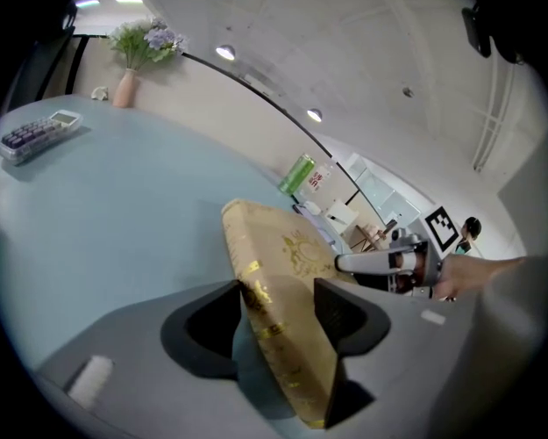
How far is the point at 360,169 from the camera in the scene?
4478 millimetres

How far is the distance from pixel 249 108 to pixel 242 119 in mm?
52

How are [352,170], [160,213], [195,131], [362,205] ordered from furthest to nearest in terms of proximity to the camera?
1. [352,170]
2. [362,205]
3. [195,131]
4. [160,213]

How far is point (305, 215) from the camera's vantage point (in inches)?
14.94

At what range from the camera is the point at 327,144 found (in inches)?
181.49

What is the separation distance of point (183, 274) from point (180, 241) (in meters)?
0.036

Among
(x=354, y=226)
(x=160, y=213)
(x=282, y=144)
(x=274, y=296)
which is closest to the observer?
(x=274, y=296)

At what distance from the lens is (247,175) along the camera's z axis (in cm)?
37.0

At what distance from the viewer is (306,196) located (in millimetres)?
587

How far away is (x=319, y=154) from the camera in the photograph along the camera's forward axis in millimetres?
644

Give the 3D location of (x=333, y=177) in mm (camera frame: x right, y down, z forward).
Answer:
(389, -271, 791)

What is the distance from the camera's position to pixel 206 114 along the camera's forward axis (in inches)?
14.85

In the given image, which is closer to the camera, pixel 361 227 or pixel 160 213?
pixel 160 213

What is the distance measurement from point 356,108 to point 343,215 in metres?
4.412

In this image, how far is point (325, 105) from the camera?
362.1 centimetres

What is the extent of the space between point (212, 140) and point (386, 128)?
425.6 cm

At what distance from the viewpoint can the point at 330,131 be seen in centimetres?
399.2

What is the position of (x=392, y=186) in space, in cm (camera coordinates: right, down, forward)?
(425.6, -115.6, 369.0)

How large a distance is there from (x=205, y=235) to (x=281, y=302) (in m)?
0.111

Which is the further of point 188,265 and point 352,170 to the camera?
point 352,170

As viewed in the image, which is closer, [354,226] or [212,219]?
[212,219]

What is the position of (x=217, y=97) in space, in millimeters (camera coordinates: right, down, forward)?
(-208, -435, 347)

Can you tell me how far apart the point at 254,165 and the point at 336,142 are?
16.239ft
